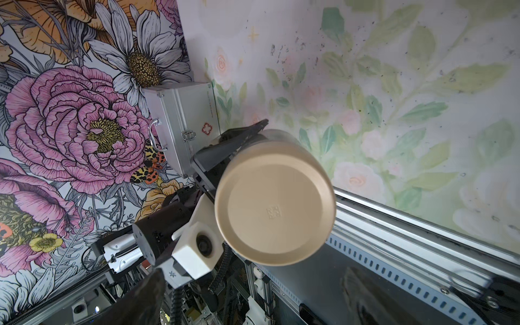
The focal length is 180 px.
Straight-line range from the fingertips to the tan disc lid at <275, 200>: 3.9 cm.
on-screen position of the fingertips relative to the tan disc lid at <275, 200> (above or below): Below.
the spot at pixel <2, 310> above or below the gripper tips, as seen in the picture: Below.
